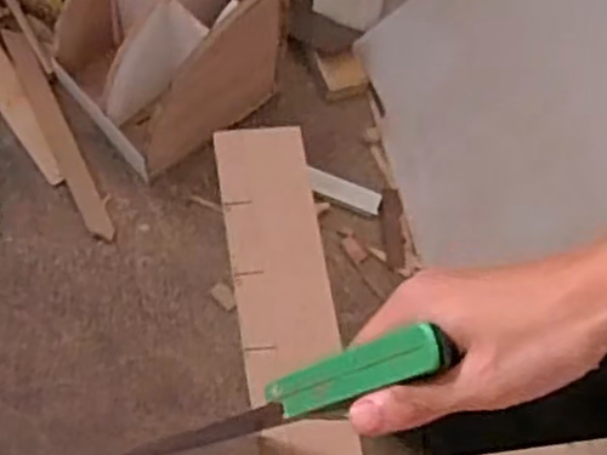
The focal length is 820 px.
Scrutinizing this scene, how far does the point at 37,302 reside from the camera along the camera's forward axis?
4.450ft

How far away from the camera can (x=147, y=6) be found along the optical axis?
4.360 feet

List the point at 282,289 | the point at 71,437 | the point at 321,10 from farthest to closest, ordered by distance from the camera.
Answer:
the point at 321,10 → the point at 71,437 → the point at 282,289

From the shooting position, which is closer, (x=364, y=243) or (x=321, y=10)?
(x=364, y=243)

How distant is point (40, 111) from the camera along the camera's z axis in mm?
1463

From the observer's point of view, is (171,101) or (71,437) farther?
(171,101)

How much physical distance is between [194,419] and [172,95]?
1.812ft

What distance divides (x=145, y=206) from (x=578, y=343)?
1.157 meters

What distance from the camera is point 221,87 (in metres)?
1.426

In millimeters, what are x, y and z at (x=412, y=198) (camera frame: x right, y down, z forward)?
(193, -53, 1528)

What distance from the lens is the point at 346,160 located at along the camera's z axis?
152.8 cm

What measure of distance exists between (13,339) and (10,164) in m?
0.337

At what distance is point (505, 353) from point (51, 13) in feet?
4.541

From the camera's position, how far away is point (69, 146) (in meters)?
1.452

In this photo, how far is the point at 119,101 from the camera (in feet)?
4.476

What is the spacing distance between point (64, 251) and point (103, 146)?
0.209 m

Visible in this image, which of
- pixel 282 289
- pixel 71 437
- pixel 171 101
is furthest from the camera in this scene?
pixel 171 101

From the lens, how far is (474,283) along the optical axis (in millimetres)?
386

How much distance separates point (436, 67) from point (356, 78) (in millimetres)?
166

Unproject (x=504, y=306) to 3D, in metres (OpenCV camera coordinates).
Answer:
(0.087, 0.035, 0.374)

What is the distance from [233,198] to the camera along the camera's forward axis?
2.139 ft

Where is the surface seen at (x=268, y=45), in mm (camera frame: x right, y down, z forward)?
(-61, -307, 1386)
